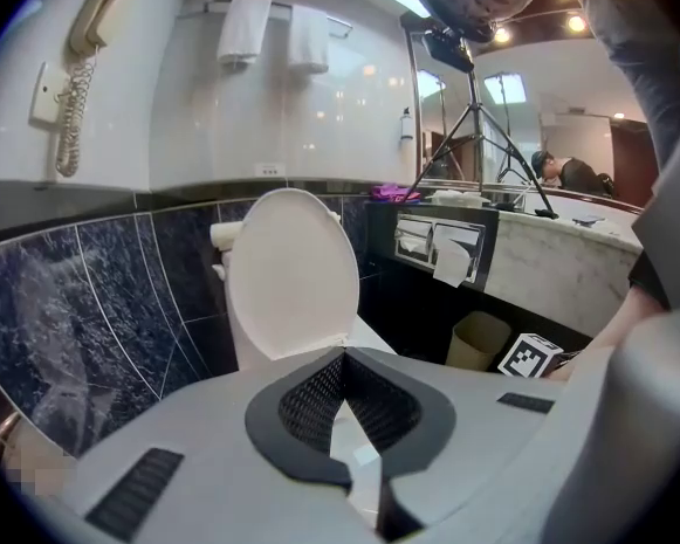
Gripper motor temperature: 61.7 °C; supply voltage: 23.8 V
### How much distance separates the camera from the spot at (405, 260) in cm?
64.3 cm

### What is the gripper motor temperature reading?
The gripper motor temperature is 61.7 °C.

### Depth comparison between the spot at (187, 308) and the raised lid at (293, 272): which is farther?
the spot at (187, 308)

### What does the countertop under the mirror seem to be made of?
Marble or similar stone

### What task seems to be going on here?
Probably cleaning or tidying a bathroom

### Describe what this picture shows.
A wide-angle view from a gripper with black jaws shows a bathroom with a toilet whose lid is up, blue and white walls, hanging towels, a wall phone, and a tripod on the counter by a mirror.

